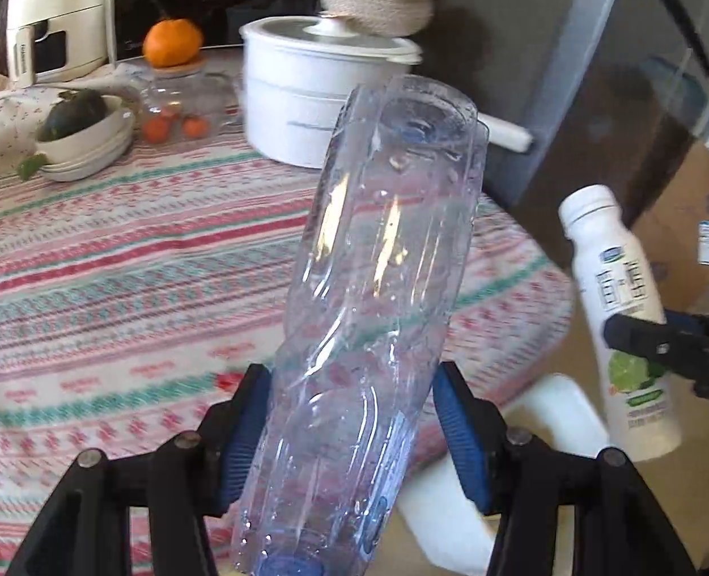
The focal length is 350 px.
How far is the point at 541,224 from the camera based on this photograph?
0.62m

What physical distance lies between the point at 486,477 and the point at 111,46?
2.103ft

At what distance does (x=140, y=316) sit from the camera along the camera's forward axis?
268mm

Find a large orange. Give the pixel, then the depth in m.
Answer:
[173, 42], 0.318 m

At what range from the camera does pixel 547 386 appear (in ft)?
1.25

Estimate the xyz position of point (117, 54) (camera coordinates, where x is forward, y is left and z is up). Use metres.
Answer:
(0.354, 0.368, 0.362)

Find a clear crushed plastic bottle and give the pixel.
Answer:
(377,289)

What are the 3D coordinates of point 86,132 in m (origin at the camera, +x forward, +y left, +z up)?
(0.317, 0.347, 0.200)

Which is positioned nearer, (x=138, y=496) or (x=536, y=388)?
(x=138, y=496)

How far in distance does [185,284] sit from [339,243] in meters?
0.24

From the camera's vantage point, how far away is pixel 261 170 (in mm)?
429

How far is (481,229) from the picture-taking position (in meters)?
0.43

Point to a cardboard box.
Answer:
(705, 221)

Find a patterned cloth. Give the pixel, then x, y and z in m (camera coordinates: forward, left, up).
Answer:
[111, 289], at (0.276, 0.233, -0.002)

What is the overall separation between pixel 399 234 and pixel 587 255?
0.397 feet

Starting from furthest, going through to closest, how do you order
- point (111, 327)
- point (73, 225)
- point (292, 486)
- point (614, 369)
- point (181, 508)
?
point (73, 225)
point (111, 327)
point (614, 369)
point (292, 486)
point (181, 508)

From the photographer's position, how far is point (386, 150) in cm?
12.3

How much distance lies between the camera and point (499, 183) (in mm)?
555

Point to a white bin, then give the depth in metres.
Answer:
(449,523), 0.315 metres

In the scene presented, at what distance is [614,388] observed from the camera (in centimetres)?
13.9

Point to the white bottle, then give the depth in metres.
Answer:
[619,280], 0.144 metres

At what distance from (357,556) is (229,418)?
0.247 feet

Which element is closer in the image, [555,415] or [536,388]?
[536,388]
